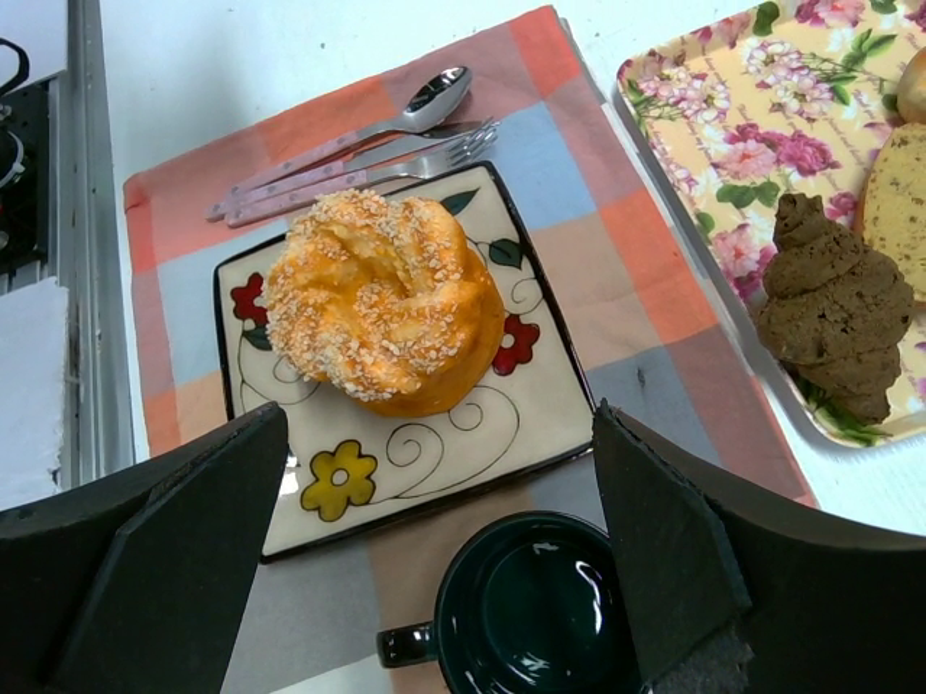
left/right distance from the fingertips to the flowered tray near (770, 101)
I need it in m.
right by 0.210 m
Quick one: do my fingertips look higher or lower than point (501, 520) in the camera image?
higher
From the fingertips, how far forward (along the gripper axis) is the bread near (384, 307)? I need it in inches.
5.3 in
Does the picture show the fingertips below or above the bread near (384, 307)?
below
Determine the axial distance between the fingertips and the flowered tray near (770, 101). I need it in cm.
28.8 cm
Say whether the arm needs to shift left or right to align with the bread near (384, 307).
left
